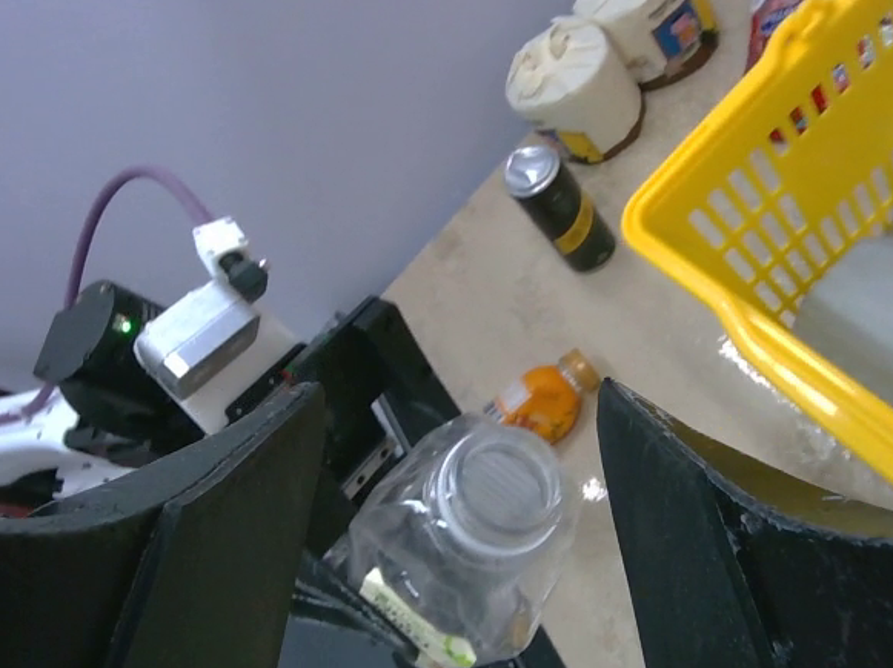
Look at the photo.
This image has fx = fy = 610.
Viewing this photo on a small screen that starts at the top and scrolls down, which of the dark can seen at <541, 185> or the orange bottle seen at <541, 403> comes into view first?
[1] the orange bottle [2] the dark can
[2]
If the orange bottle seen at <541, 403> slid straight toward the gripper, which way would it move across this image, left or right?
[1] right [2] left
[2]
